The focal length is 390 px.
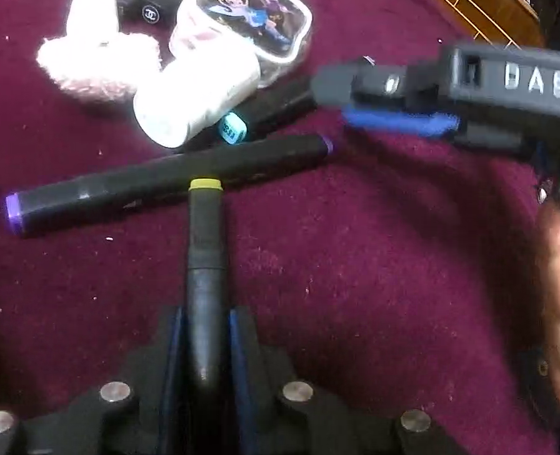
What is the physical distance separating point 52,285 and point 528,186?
1.208 feet

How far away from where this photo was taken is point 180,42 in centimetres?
18.5

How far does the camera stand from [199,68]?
151 mm

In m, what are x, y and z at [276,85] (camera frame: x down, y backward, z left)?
(-0.082, -0.213, 0.000)

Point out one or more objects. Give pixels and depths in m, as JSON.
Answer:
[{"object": "yellow cap", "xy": [206, 245], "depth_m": 0.127}, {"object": "maroon table", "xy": [363, 270], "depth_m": 0.173}, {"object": "white bottle", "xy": [195, 95], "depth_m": 0.144}, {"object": "purple-capped marker", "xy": [169, 178], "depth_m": 0.141}]

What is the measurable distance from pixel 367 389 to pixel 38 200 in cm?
14.4

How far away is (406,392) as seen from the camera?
0.497 ft

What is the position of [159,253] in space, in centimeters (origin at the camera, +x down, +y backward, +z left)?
(1.0, -13.7, 4.4)

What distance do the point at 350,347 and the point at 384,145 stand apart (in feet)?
0.423

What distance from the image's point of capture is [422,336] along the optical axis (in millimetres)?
169

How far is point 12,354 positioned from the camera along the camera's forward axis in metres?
0.097

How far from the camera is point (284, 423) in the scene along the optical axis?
7.5 cm

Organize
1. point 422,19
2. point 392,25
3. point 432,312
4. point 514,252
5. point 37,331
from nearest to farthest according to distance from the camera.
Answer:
point 37,331, point 432,312, point 514,252, point 392,25, point 422,19

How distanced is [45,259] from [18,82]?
0.322ft

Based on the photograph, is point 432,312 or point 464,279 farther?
point 464,279

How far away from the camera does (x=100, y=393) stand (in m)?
0.072

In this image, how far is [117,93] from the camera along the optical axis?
0.465ft

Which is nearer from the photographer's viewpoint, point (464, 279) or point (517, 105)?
point (517, 105)
